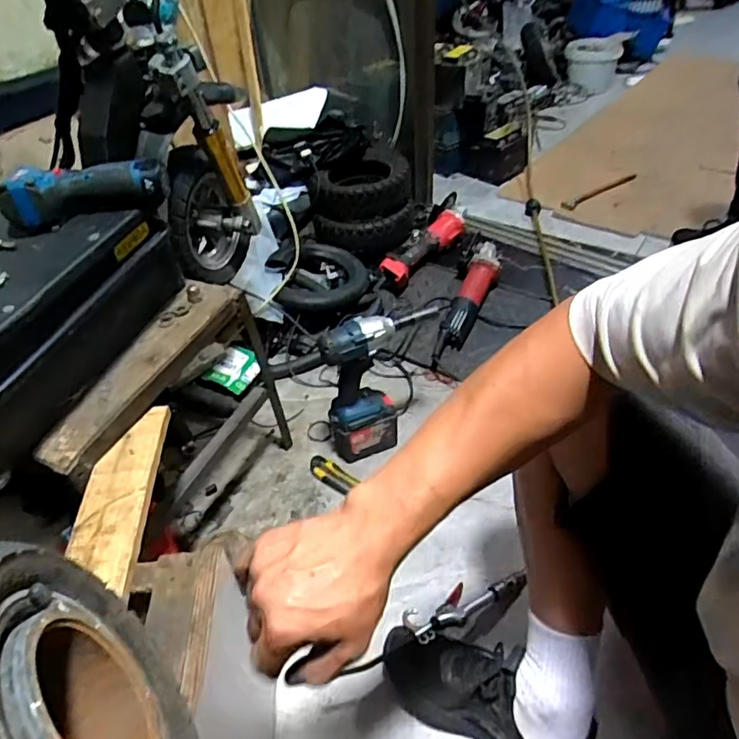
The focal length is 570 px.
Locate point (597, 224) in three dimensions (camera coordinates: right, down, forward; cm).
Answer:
(62.3, -39.7, 154.4)

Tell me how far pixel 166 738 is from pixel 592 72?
8.743 ft

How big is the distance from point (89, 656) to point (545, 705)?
48.6cm

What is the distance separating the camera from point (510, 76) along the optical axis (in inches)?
81.61

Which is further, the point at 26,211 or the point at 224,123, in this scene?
the point at 224,123

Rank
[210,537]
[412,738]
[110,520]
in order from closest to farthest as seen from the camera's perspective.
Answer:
[110,520], [412,738], [210,537]

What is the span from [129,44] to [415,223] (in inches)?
33.58

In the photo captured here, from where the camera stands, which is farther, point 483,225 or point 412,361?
point 483,225

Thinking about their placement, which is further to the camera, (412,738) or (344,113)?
(344,113)

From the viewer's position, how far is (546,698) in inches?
24.79

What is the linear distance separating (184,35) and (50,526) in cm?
117.5

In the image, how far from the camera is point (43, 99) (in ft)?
3.55

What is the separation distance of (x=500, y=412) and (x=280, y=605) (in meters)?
0.21

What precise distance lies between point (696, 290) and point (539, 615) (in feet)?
1.48

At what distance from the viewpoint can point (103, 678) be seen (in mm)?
398

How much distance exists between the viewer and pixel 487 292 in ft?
4.17

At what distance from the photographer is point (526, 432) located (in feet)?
1.39

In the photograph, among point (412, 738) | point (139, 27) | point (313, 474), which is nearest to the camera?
point (412, 738)

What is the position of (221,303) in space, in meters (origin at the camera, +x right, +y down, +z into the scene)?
(-0.215, -0.096, 0.820)

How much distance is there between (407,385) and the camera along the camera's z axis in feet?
3.97

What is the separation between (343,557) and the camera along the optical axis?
1.340 ft

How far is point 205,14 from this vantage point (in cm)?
145.8

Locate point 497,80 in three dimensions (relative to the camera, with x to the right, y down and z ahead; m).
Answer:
(0.445, -1.000, 1.960)
